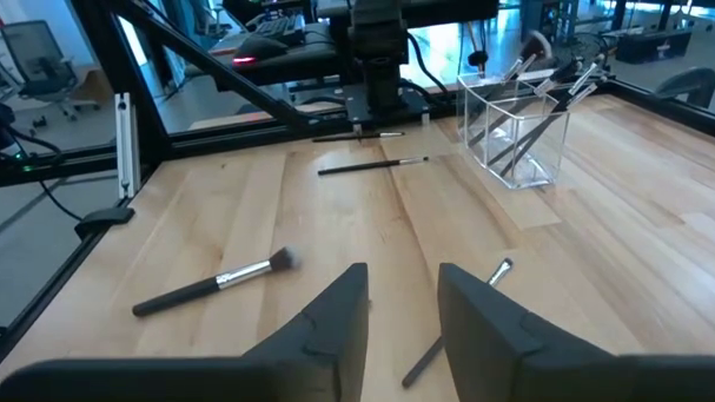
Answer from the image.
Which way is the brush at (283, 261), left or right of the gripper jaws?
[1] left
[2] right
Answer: [1] left
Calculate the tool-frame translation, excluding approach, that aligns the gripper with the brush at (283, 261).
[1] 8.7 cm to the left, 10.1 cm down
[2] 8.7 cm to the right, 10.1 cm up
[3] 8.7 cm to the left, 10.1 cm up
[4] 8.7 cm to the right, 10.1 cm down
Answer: [1] 8.7 cm to the left, 10.1 cm down
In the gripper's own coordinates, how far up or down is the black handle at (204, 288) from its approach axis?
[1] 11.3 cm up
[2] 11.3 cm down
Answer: [2] 11.3 cm down
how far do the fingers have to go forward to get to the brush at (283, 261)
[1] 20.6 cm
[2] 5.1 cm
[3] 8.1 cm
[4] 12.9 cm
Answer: [1] 20.6 cm
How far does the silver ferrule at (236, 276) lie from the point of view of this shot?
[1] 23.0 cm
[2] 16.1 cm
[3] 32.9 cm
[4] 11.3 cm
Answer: [3] 32.9 cm
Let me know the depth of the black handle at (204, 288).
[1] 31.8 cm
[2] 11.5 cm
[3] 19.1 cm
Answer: [1] 31.8 cm
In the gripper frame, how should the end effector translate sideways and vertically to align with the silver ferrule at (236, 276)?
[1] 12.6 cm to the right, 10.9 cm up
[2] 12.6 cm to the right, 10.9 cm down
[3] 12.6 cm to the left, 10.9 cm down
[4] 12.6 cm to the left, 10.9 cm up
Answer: [3] 12.6 cm to the left, 10.9 cm down
